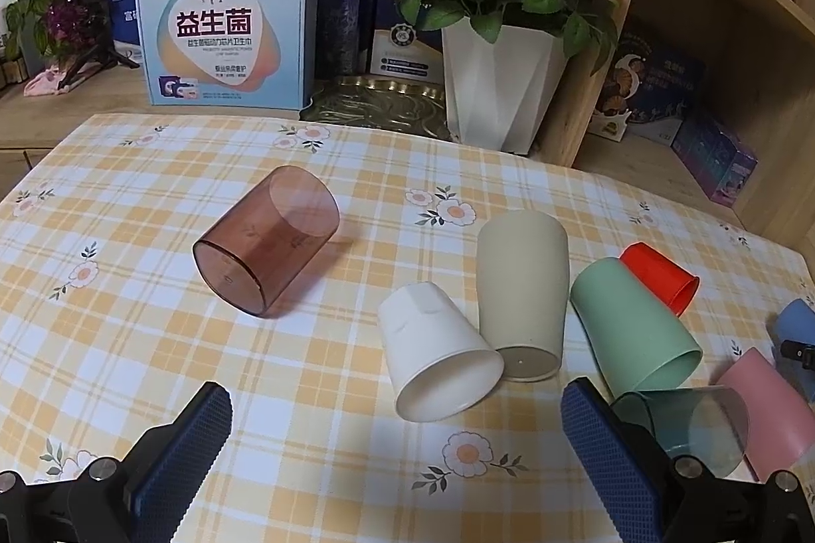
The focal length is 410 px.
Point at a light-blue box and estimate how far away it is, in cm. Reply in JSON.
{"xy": [228, 26], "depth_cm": 46.8}
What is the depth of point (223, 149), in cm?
42.6
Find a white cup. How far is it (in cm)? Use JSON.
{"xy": [453, 352], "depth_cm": 20.5}
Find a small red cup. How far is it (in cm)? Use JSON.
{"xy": [671, 283], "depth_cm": 27.6}
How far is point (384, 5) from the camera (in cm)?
59.7
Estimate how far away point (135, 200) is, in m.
0.35
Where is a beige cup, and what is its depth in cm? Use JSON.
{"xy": [523, 247], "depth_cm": 26.9}
